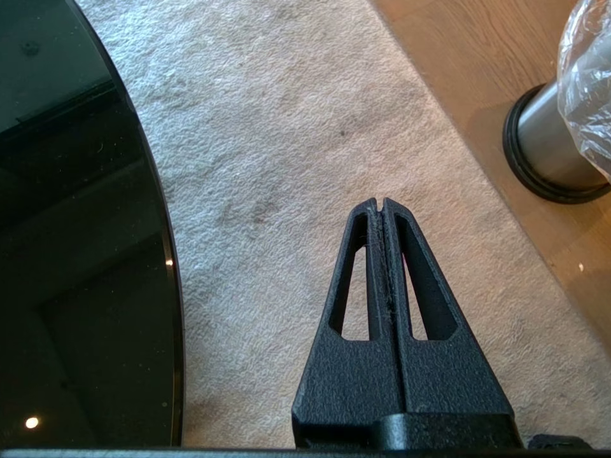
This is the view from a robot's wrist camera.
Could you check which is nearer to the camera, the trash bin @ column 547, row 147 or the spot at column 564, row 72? The spot at column 564, row 72
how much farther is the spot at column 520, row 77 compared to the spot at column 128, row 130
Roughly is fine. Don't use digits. Four hundred ninety-four millimetres
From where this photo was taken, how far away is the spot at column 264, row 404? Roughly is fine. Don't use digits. Six hundred fifty-five millimetres
